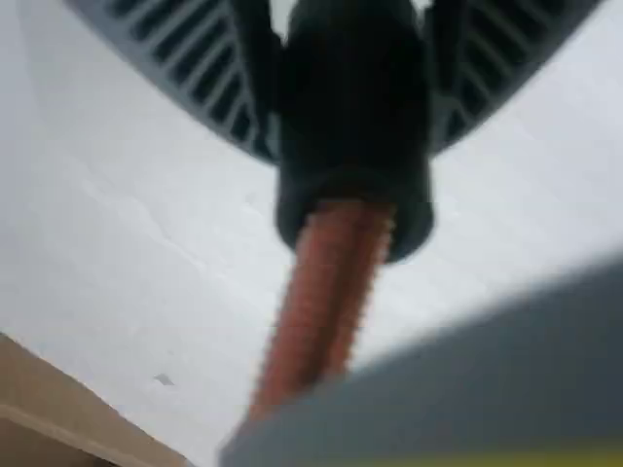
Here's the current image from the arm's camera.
Estimate how far from the lens the black sleeve located at (355, 125) is. I need it in cm.
5.3 centimetres
How much distance separates the camera from pixel (281, 77), in cm?
6.2 centimetres
how far away is the black sleeve located at (355, 125) from pixel (233, 108)
I need it in cm.
1.7 centimetres
What depth would a depth sensor at the camera report for pixel (257, 118), in cm?
6.1 centimetres
what is distance between pixel (370, 159) and pixel (350, 77)
I need it in cm.
1.2 centimetres
Please tell me the depth of pixel (380, 32) as seen from the camera. I need it in cm.
5.9 centimetres
